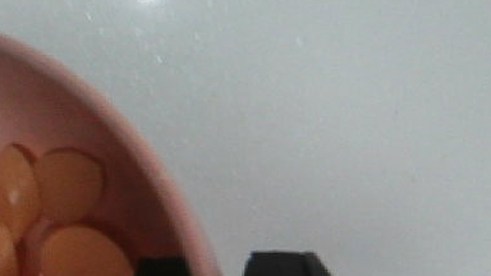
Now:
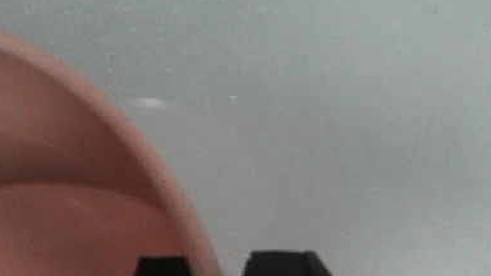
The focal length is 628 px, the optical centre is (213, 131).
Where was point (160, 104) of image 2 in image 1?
hidden
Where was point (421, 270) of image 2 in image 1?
out of view
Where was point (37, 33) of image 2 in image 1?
hidden
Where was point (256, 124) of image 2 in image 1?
out of view
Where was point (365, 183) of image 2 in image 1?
out of view
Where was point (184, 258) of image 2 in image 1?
on the gripper
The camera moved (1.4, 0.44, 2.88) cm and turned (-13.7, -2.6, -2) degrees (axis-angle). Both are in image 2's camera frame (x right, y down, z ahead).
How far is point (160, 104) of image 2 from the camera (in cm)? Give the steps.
Match in image 1: hidden, so can't triangulate
Depth by eye ≈ 18.9 cm
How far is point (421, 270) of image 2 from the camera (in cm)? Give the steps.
Match in image 1: out of view, so can't triangulate
Depth by eye ≈ 18.1 cm
